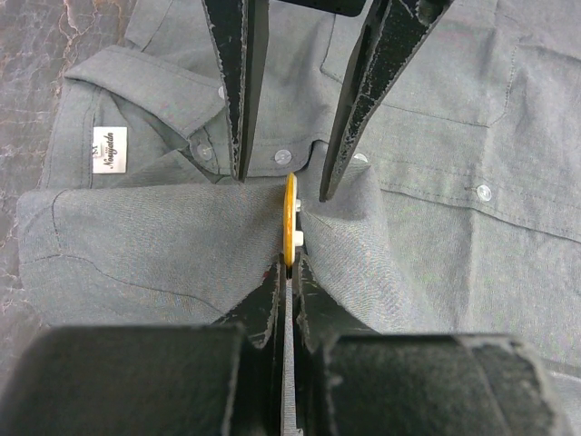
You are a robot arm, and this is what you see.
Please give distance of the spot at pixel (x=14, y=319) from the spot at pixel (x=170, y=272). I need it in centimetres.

About 14 cm, straight-line.

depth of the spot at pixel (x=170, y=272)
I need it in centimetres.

17 cm or so.

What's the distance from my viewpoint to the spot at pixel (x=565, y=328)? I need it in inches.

Around 9 in.

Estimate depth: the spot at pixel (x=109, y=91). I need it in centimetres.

The depth is 26 cm.

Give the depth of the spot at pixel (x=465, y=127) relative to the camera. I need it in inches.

Estimated at 10 in.

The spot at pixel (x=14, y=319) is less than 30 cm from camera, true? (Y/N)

Y

